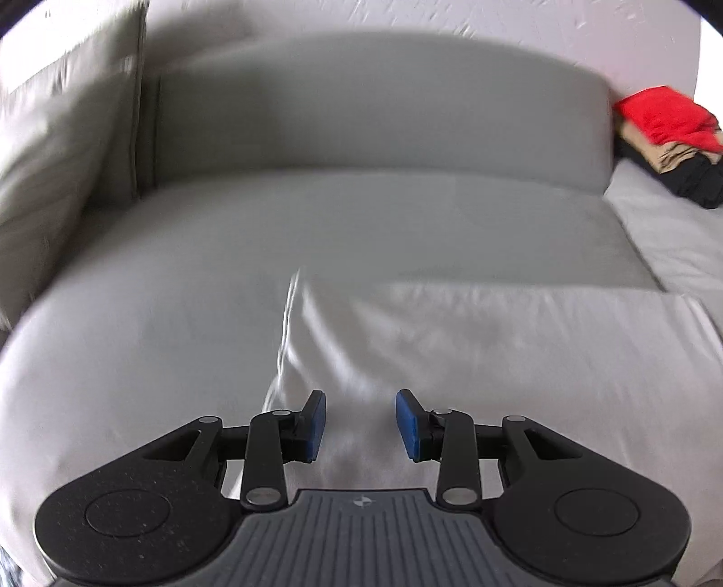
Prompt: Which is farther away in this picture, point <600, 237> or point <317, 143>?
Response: Point <317, 143>

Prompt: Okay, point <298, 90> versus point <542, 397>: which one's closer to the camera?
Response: Point <542, 397>

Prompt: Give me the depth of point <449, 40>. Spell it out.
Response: Forty-one centimetres

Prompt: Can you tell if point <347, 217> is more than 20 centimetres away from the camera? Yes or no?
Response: Yes

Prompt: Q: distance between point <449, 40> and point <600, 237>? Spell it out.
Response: Thirty-nine centimetres

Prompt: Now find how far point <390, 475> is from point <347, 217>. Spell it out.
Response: Twenty-eight centimetres

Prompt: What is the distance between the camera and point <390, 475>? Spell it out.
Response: Fifteen centimetres

